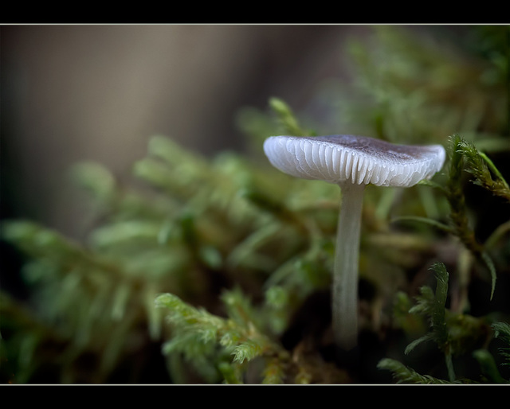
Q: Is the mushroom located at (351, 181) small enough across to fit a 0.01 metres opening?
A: no
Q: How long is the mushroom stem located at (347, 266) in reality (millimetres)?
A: about 21 millimetres
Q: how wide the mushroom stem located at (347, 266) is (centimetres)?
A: about 0.3 centimetres
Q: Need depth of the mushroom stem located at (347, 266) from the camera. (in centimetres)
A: about 7.2 centimetres
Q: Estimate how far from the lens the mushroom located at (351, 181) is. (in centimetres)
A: about 6.6 centimetres
